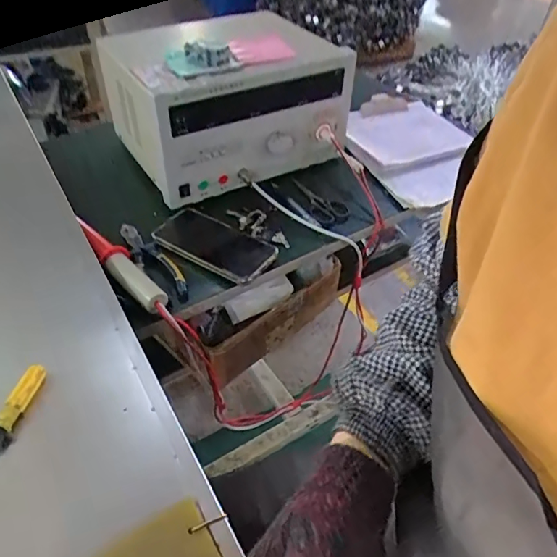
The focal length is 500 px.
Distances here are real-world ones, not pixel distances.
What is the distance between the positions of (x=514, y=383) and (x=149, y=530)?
0.294 metres

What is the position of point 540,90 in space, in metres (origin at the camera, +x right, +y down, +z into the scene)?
(0.125, -0.090, 0.240)

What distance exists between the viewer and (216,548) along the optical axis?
0.376 meters

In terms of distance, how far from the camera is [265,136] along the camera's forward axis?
0.741 metres

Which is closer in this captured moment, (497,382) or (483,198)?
(497,382)

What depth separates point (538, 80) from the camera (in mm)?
244

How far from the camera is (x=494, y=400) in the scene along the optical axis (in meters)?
0.233

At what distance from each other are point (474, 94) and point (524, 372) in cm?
238.9

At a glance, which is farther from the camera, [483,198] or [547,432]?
[483,198]

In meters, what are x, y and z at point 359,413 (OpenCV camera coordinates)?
(0.057, 0.096, 0.353)

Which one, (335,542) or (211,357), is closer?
(335,542)

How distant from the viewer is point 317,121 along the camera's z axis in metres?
0.780

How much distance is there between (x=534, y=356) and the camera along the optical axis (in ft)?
0.740

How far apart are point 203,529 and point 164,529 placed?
3.0 centimetres

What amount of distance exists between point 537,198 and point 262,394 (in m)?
1.136

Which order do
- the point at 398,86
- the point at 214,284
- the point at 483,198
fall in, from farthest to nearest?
1. the point at 398,86
2. the point at 214,284
3. the point at 483,198

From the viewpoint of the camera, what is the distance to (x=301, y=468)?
1.153m

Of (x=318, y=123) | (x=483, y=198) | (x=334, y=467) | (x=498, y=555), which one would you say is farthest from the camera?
(x=318, y=123)

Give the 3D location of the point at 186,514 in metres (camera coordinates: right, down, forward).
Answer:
(-0.072, 0.186, 0.393)

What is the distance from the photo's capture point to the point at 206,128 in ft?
2.255

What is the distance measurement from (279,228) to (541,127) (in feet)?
1.631

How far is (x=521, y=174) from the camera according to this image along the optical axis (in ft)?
0.807

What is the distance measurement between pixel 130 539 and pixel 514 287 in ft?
1.062
